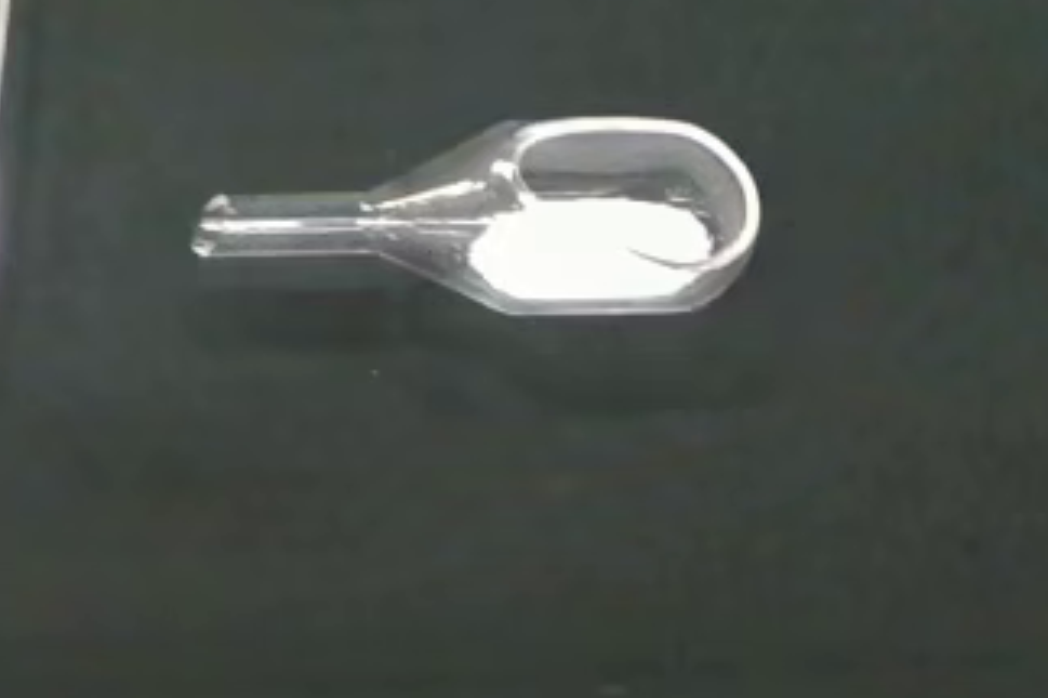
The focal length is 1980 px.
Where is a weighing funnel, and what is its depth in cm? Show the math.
Pixel: (533, 228)
Edges: (202, 217), (760, 217)
Apparent size = 760 − 202 = 558 px
Physical size ≈ 10.8 cm
Depth = focal length × physical size / apparent size = 1980 × 10.8 / 558 = 38.3 cm
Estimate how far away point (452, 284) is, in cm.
37.4
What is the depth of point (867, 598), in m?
0.34
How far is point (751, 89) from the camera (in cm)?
39.0
